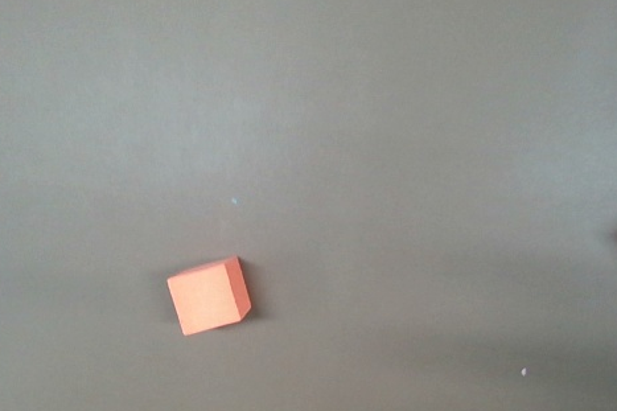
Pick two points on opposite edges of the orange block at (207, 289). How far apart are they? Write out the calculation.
Real size ≈ 6.2 cm
Edges: (201, 266), (218, 326)
Size in the image = √((218 − 201)² + (326 − 266)²) = 62 px
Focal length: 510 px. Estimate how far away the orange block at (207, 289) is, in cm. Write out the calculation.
Depth = focal length × real size ÷ size in the image = 510 × 6.2 ÷ 62 = 51.0 cm
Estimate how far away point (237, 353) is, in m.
0.58
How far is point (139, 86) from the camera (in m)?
0.54
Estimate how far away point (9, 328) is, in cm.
60.1
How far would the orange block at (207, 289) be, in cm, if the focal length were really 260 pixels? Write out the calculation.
Depth = focal length × real size ÷ size in the image = 260 × 6.2 ÷ 62 = 26.0 cm
